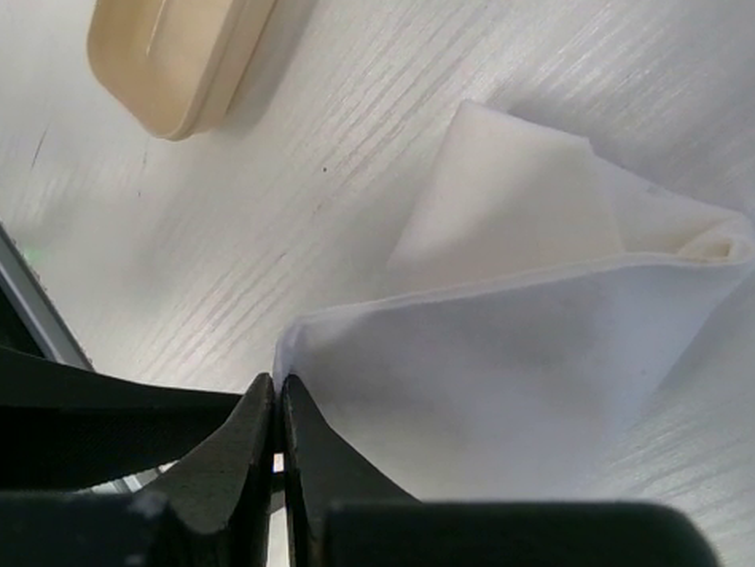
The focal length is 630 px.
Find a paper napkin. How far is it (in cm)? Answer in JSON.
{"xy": [539, 346], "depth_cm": 12.1}
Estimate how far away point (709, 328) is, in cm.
13.1
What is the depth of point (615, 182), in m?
0.129
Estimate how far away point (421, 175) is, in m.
0.161
